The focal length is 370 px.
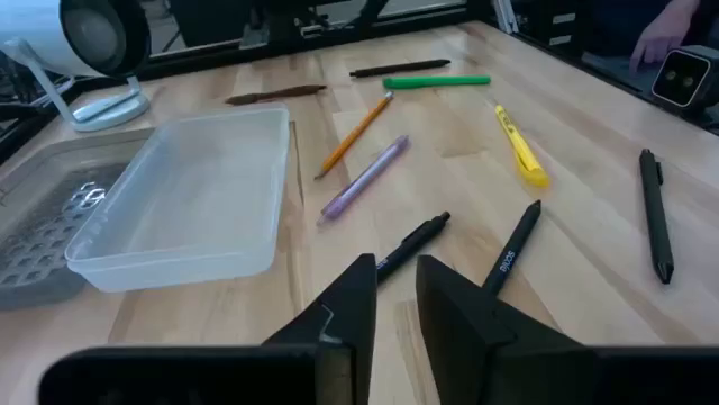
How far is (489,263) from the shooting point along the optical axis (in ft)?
0.810

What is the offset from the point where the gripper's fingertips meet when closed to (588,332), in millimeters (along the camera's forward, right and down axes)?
(95, 118, 53)

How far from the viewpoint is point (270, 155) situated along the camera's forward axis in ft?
1.271

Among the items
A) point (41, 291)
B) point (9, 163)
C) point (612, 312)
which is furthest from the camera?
point (9, 163)

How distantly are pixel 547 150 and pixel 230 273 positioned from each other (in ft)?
0.966

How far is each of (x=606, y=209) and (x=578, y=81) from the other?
0.253 metres

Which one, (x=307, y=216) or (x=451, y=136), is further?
(x=451, y=136)

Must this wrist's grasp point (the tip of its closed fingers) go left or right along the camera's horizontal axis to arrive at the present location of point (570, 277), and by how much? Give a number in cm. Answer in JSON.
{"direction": "right", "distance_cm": 12.2}

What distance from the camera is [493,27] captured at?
652 millimetres

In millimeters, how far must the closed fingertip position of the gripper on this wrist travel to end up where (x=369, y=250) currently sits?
161

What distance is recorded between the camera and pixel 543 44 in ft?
1.820

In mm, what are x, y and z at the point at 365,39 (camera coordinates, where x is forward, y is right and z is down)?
(666, 6, -305)

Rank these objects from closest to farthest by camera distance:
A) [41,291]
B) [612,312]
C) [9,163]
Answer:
[612,312] → [41,291] → [9,163]

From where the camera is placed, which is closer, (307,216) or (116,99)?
(307,216)

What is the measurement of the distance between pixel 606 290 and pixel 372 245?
0.153m

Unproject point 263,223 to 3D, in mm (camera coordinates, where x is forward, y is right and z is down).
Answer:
(302, -82, 14)

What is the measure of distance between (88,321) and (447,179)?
29.2cm

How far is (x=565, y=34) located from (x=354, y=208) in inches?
31.57

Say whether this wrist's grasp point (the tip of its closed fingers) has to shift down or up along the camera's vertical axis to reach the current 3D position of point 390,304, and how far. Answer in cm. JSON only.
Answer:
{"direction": "down", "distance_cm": 4.3}

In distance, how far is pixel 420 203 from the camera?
303 mm

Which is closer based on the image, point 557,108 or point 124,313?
point 124,313

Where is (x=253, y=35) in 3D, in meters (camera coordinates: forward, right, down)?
(0.726, -0.219, -0.342)

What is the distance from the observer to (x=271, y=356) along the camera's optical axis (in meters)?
0.035

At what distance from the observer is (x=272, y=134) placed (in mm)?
410

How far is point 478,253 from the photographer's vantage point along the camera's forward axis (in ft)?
0.835

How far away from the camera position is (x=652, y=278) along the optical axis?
0.735 ft

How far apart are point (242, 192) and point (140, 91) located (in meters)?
0.359
